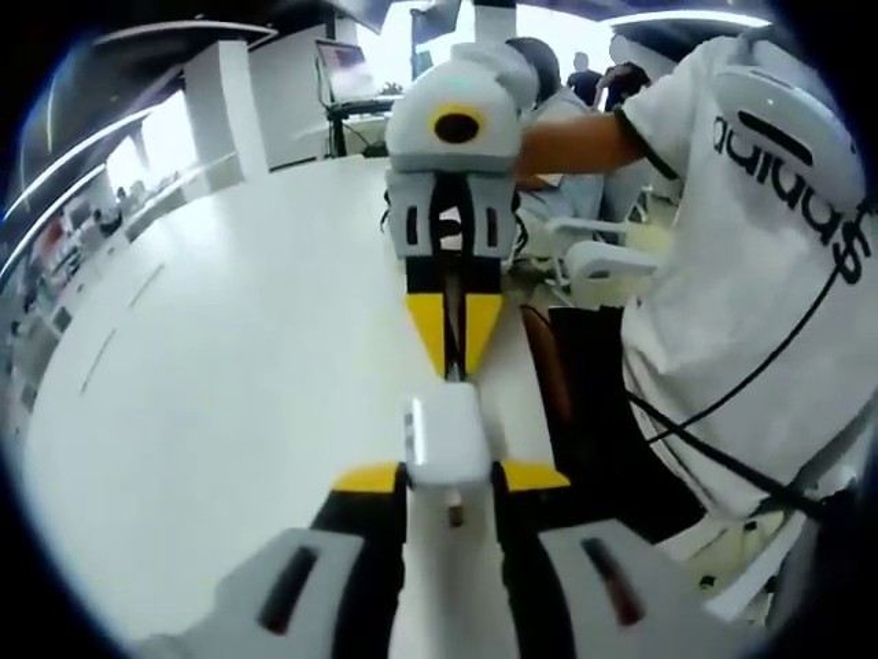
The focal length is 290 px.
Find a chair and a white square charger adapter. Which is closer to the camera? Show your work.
Chair: pixel (604, 254), depth ≈ 42.4 cm
White square charger adapter: pixel (446, 440), depth ≈ 11.3 cm
Comparison: 11.3 < 42.4
Answer: white square charger adapter
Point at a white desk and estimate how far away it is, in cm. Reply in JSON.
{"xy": [220, 398], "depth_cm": 16.2}
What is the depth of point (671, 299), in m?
0.26
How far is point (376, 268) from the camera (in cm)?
26.0
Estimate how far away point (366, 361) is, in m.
0.19
